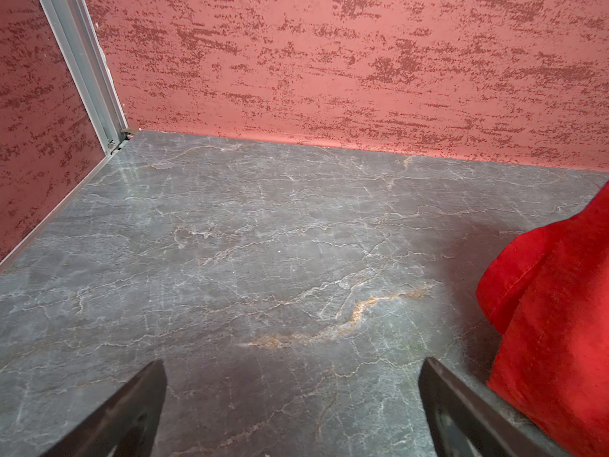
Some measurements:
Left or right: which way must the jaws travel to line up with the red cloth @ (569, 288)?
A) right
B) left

A

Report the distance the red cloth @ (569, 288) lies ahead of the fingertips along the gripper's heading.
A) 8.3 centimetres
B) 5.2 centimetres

B

